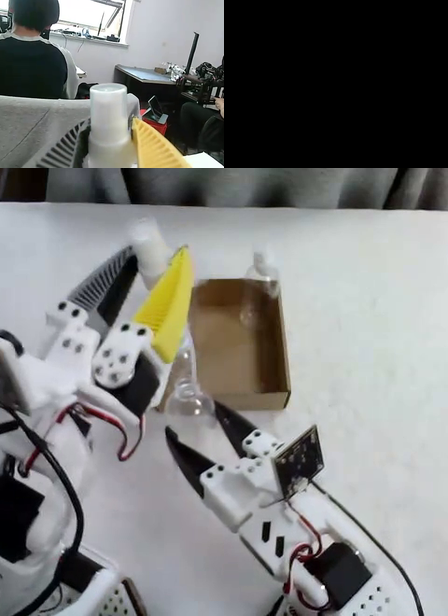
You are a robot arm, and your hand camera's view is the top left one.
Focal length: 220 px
Looking through the camera, the pale wall seen at <178, 9> is about 282 cm away.
In this image, the depth of the dark desk seen at <141, 74> is roughly 237 cm.
The dark desk seen at <141, 74> and the pale wall seen at <178, 9> sit about 112 cm from each other.
